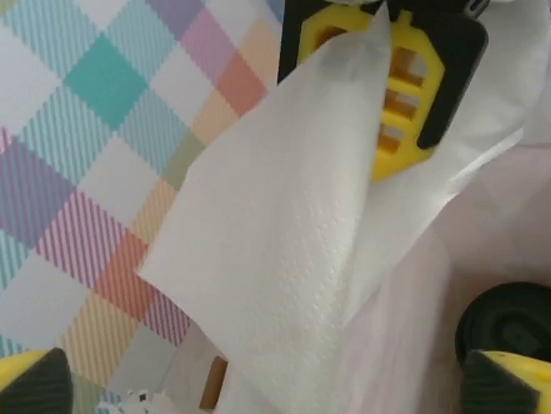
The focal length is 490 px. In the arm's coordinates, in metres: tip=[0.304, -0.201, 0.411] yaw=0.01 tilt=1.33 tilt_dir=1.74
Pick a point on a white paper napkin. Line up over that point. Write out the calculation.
White paper napkin: at (284, 267)
Where the gripper would land: (306, 407)
Gap right in the picture ≈ 0.001 m
Gap up in the picture ≈ 0.031 m
Picture right, in the arm's axes = (cos(yaw), sin(yaw)) = (cos(0.01), sin(0.01)) = (1.000, 0.010)
Picture up, in the arm's axes = (-sin(yaw), cos(yaw)) = (-0.010, 1.000)
Move = gap right * picture right + gap up * picture up = 0.001 * (1.000, 0.010) + 0.031 * (-0.010, 1.000) = (0.001, 0.031) m
Target = tip + move = (0.304, -0.201) + (0.001, 0.031) = (0.305, -0.170) m
Length of the move = sqrt(0.001^2 + 0.031^2) = 0.031 m
Lined up already (within 0.02 m)? 0.031 >= 0.02, so no
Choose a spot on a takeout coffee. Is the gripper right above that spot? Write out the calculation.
Takeout coffee: at (520, 323)
Where the gripper would land: (306, 407)
Gap right in the picture ≈ 0.036 m
Gap up in the picture ≈ 0.142 m
Picture right, in the arm's axes = (cos(yaw), sin(yaw)) = (cos(0.01), sin(0.01)) = (1.000, 0.010)
Picture up, in the arm's axes = (-sin(yaw), cos(yaw)) = (-0.010, 1.000)
Move = gap right * picture right + gap up * picture up = 0.036 * (1.000, 0.010) + 0.142 * (-0.010, 1.000) = (0.035, 0.142) m
Target = tip + move = (0.304, -0.201) + (0.035, 0.142) = (0.339, -0.059) m
Length of the move = sqrt(0.035^2 + 0.142^2) = 0.146 m
Lined up (within 0.02 m)? 0.146 >= 0.02, so no
